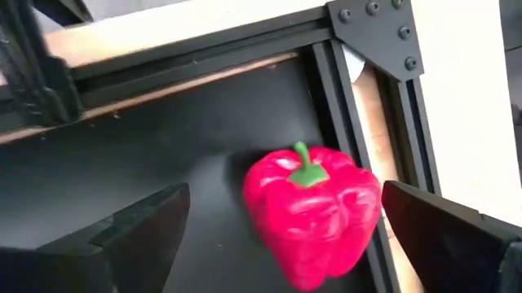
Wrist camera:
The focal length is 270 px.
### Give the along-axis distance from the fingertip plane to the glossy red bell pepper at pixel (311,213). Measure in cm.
1.2

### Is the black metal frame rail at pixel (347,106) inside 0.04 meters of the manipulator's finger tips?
No.

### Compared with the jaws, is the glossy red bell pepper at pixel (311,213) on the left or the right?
right

